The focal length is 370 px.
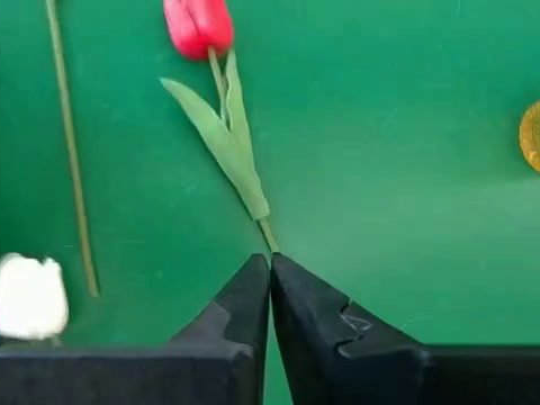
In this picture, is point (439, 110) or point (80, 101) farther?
point (439, 110)

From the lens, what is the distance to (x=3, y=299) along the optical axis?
174mm

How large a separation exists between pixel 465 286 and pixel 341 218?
0.118m

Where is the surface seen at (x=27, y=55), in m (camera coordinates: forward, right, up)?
(0.199, -0.141, 0.086)

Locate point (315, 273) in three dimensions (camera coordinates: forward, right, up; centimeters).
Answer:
(25.1, 3.0, -4.9)

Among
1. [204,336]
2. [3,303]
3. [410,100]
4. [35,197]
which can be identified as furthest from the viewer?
[410,100]

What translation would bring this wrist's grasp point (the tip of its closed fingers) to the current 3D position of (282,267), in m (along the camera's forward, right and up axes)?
(-0.014, 0.003, 0.003)

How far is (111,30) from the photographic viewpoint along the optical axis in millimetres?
215

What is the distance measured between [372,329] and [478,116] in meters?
0.289

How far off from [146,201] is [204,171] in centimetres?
4.0

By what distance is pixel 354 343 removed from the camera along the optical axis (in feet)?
0.192

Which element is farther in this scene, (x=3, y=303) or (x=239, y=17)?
(x=239, y=17)

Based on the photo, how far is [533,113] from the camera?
296 millimetres

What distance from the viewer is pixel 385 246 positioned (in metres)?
0.269

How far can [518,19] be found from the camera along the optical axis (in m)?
0.319

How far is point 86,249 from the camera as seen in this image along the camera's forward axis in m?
0.206

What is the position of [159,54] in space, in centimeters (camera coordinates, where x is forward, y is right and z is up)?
(22.3, -7.0, 9.3)

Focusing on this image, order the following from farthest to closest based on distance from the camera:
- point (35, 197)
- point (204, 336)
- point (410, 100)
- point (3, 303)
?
point (410, 100) → point (35, 197) → point (3, 303) → point (204, 336)

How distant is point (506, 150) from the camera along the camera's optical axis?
30.7 cm

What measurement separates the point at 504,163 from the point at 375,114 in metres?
0.121

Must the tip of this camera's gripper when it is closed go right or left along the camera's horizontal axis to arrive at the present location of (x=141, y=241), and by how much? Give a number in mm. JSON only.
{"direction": "left", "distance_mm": 79}

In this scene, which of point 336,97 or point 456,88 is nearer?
point 336,97

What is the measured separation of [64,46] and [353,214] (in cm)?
21.4

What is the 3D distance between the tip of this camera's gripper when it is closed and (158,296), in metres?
0.133

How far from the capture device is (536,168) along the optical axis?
307 millimetres

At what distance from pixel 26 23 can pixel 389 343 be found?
24.9 cm

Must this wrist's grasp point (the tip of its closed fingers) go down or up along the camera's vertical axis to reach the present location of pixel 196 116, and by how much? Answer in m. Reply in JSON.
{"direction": "up", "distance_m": 0.074}
